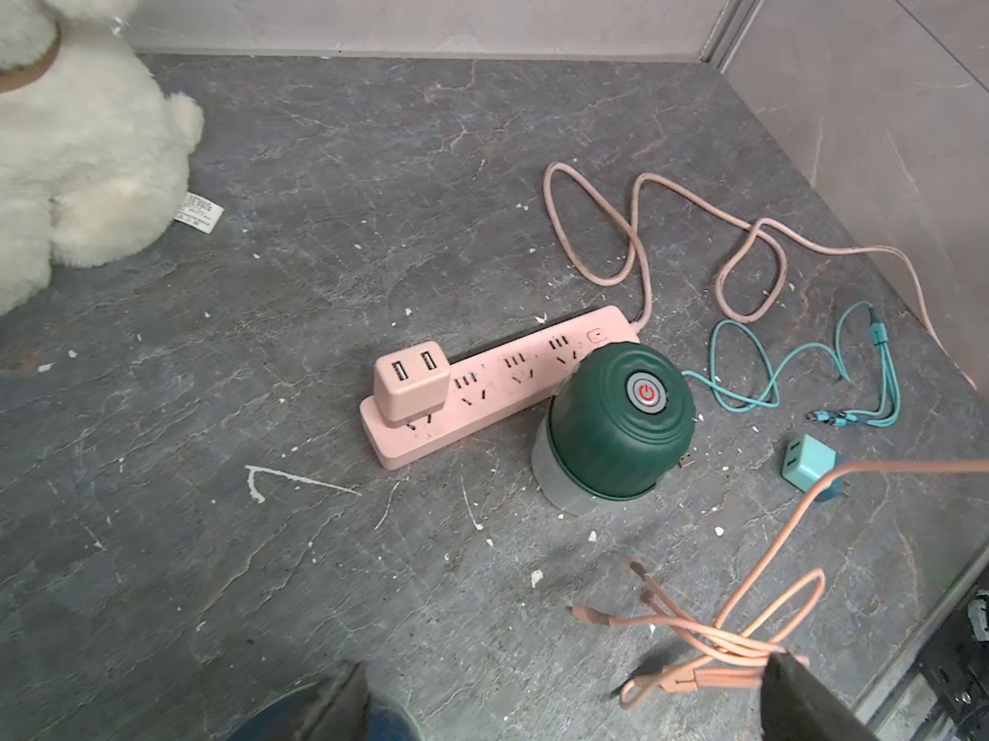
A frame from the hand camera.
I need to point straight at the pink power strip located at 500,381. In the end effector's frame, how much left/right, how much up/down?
left: 1.8 in / down: 2.1 in
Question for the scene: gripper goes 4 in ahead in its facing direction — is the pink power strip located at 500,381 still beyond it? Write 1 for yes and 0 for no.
1
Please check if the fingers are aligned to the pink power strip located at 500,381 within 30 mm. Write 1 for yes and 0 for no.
0
